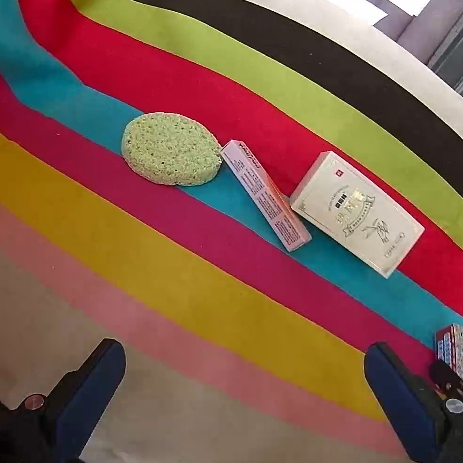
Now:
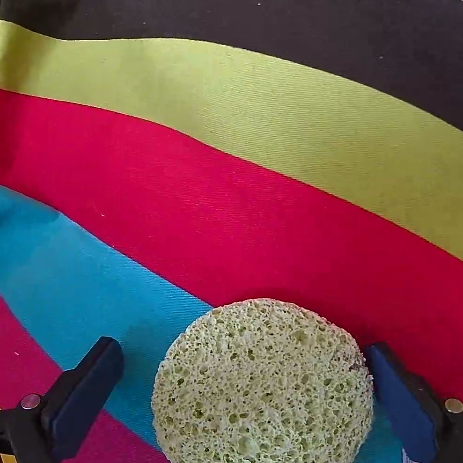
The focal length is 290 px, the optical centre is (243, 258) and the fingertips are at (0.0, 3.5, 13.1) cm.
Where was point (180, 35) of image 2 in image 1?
[186, 15]
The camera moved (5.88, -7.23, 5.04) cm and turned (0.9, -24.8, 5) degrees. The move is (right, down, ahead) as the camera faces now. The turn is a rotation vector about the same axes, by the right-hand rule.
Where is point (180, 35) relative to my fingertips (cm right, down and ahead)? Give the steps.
Same point in image 1: (186, 15)
Lens distortion: too large to triangulate
Depth ≈ 14.1 cm
Right of the camera ≈ -4.1 cm
Down from the camera ≈ -14.3 cm
From the fingertips = (right, down, depth) − fingertips = (-4.1, -14.3, 14.1) − (0.0, 3.5, 13.1) = (-4.1, -17.8, 1.0) cm
Between the fingers? no
